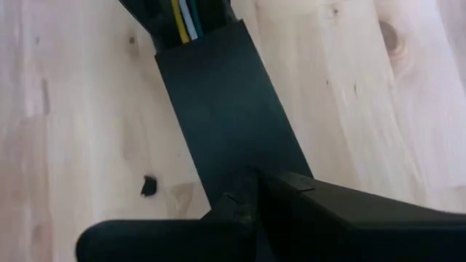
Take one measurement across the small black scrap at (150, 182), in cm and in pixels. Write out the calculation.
Real size ≈ 1.4 cm
Edge pixels: (147, 196), (152, 175)
Size in pixels = √((152 − 147)² + (196 − 175)²) = 22 px
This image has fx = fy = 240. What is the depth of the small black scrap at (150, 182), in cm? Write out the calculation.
Depth = focal length × real size / size in pixels = 240 × 1.4 / 22 = 15.3 cm
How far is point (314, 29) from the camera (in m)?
0.172
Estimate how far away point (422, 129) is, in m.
0.159
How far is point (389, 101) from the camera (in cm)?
16.2
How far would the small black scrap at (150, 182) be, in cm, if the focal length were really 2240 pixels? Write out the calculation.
Depth = focal length × real size / size in pixels = 2240 × 1.4 / 22 = 142.5 cm
